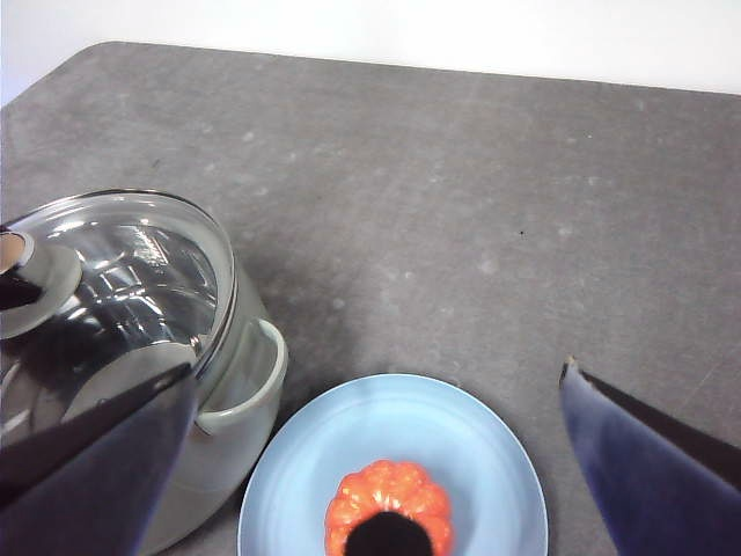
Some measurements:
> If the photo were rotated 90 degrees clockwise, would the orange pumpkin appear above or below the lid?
Below.
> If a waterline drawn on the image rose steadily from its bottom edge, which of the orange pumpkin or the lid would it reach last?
The lid.
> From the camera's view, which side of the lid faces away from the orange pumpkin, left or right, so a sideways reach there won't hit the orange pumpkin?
Left.
